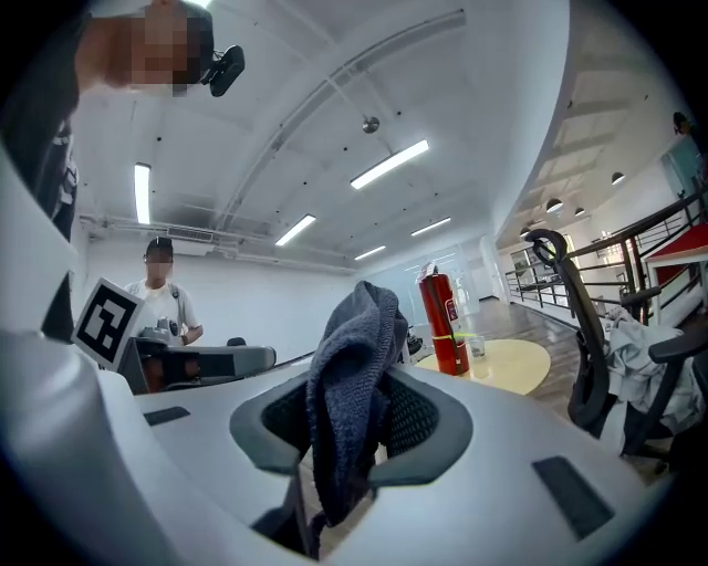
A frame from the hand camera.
- farther from lens, the spot at pixel (295, 286) or the spot at pixel (236, 318): the spot at pixel (295, 286)
- depth to the spot at pixel (222, 215): 9.1 feet
- the grey-blue cloth seen at (352, 376) / the spot at pixel (270, 359) distance: 0.4 feet
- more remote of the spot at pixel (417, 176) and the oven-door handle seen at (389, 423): no oven-door handle in view
